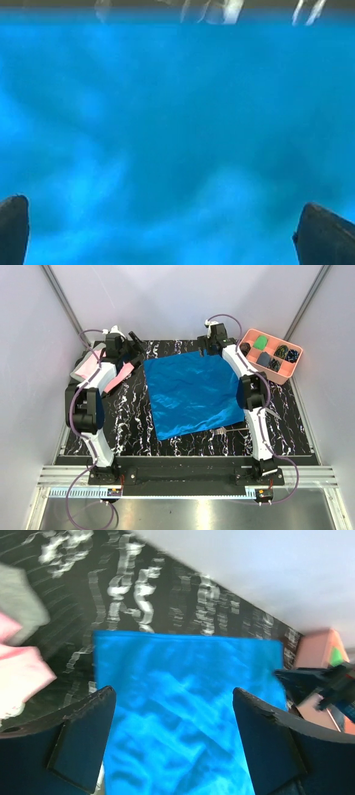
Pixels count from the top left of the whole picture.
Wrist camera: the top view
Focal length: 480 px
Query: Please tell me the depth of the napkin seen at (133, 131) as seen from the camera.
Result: 21.5 cm
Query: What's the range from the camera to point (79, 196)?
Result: 21.4 cm
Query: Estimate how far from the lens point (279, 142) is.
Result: 21.7 cm
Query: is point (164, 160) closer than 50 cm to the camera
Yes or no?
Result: Yes
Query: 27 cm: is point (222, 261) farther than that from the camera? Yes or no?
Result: No
